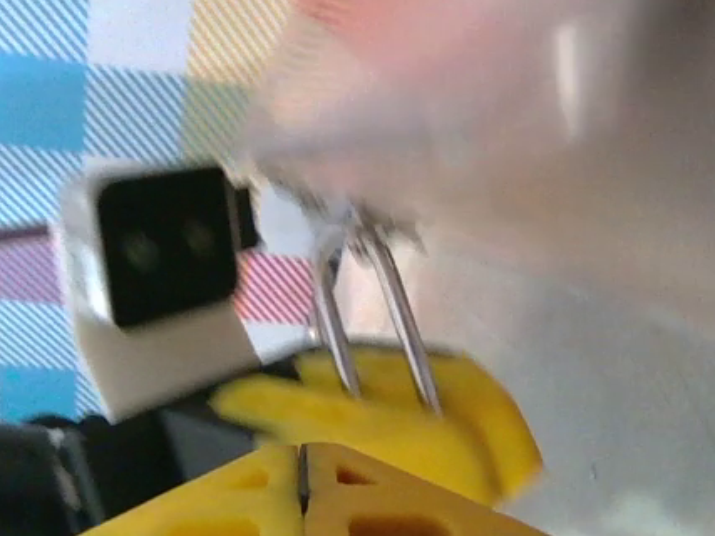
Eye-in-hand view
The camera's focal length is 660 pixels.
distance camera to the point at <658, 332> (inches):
8.3
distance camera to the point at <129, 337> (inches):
6.8
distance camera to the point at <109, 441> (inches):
5.9
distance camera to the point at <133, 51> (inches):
22.0
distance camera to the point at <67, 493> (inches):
6.2
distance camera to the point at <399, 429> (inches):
4.7
